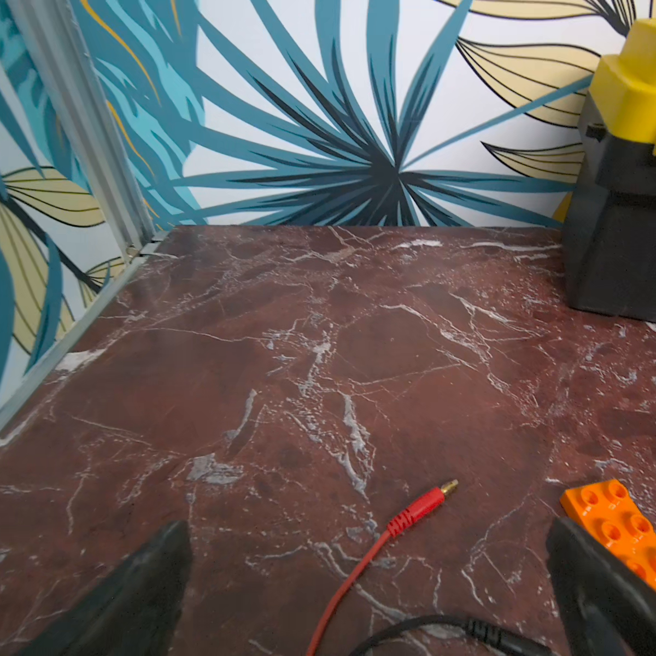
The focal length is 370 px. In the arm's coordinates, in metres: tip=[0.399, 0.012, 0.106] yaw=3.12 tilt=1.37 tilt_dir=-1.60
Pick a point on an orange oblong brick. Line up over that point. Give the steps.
Orange oblong brick: at (599, 504)
Going straight down, the gripper lands at: (359, 645)
Gap right in the picture ~ 0.120 m
Gap up in the picture ~ 0.050 m
Picture right, in the arm's axes = (cos(yaw), sin(yaw)) = (cos(3.12), sin(3.12)) = (-1.000, 0.022)
Picture up, in the arm's axes = (-sin(yaw), cos(yaw)) = (-0.022, -1.000)
Move = gap right * picture right + gap up * picture up = 0.120 * (-1.000, 0.022) + 0.050 * (-0.022, -1.000) = (-0.121, -0.047) m
New position = tip + move = (0.399, 0.012) + (-0.121, -0.047) = (0.278, -0.035) m
Length of the move = sqrt((-0.121)**2 + (-0.047)**2) = 0.130 m
Lined up before moving (within 0.02 m)? 0.130 >= 0.02, so no
